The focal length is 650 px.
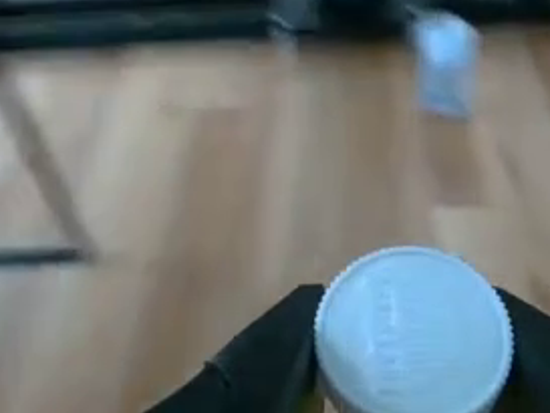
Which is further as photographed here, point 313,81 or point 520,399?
point 313,81

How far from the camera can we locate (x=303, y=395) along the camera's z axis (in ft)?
0.25

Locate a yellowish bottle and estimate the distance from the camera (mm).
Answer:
[407,371], 82 mm

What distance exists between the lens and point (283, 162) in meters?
0.43

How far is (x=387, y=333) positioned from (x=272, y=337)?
0.050 feet

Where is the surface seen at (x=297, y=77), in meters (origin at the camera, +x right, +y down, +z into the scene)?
(0.018, -0.099, 0.503)

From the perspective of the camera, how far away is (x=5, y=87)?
545mm

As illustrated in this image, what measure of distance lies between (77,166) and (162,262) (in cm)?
11.6

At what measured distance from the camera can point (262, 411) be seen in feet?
0.21

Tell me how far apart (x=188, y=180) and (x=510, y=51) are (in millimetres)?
267

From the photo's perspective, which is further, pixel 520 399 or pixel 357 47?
pixel 357 47

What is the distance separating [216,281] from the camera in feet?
1.22

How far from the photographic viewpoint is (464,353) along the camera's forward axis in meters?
0.08

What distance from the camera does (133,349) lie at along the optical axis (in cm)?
34.8

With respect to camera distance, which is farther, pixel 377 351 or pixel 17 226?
pixel 17 226

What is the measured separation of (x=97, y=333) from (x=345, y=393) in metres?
0.30

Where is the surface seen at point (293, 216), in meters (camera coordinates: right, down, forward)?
(0.012, 0.006, 0.398)

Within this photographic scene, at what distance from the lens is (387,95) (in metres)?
0.47
